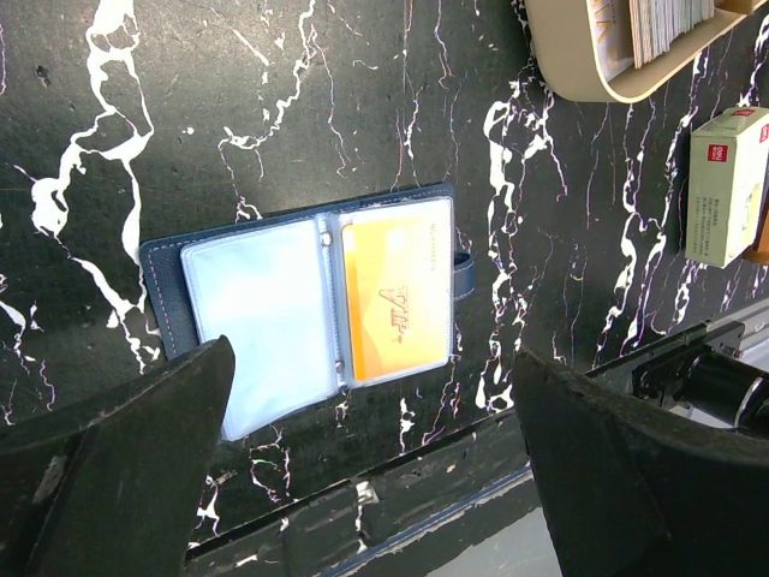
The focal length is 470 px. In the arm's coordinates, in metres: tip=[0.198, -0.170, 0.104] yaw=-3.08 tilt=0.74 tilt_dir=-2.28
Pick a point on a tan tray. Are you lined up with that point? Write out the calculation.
Tan tray: at (561, 29)
Spot straight below the gripper: (278, 280)
Gap right in the picture ≈ 0.144 m
Gap up in the picture ≈ 0.109 m
Picture right, in the arm's axes = (cos(yaw), sin(yaw)) = (cos(-3.08), sin(-3.08)) = (-0.998, -0.062)
Picture up, in the arm's axes = (-sin(yaw), cos(yaw)) = (0.062, -0.998)
Move = gap right · picture right + gap up · picture up = 0.144 · (-0.998, -0.062) + 0.109 · (0.062, -0.998) = (-0.137, -0.118) m
New position = tip + move = (0.198, -0.170) + (-0.137, -0.118) = (0.061, -0.288) m
Length of the move = √((-0.137)² + (-0.118)²) = 0.181 m
Lined up (within 0.02 m)? 0.181 ≥ 0.02, so no
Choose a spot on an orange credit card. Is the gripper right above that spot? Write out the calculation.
Orange credit card: at (397, 257)
Spot straight below the gripper: (278, 280)
Gap right in the picture ≈ 0.059 m
Gap up in the picture ≈ 0.003 m
Picture right, in the arm's axes = (cos(yaw), sin(yaw)) = (cos(-3.08), sin(-3.08)) = (-0.998, -0.062)
Picture up, in the arm's axes = (-sin(yaw), cos(yaw)) = (0.062, -0.998)
Move = gap right · picture right + gap up · picture up = 0.059 · (-0.998, -0.062) + 0.003 · (0.062, -0.998) = (-0.059, -0.007) m
New position = tip + move = (0.198, -0.170) + (-0.059, -0.007) = (0.139, -0.177) m
Length of the move = √((-0.059)² + (-0.007)²) = 0.059 m
Lined up (within 0.02 m)? 0.059 ≥ 0.02, so no
